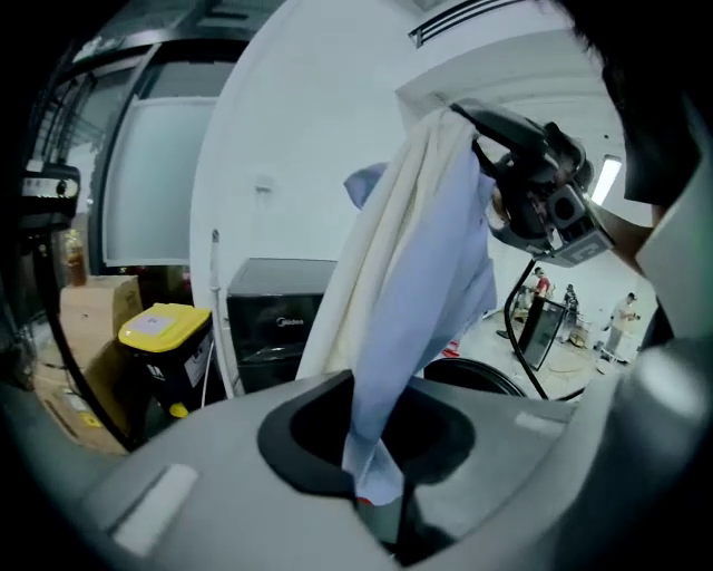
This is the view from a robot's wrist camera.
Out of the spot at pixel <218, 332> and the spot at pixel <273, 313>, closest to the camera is the spot at pixel <273, 313>.
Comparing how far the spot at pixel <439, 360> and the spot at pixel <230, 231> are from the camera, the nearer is the spot at pixel <439, 360>.
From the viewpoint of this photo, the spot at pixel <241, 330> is twenty-four centimetres away.
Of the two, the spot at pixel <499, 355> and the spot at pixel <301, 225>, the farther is the spot at pixel <499, 355>.
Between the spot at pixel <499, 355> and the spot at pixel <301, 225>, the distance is three hundred one centimetres.
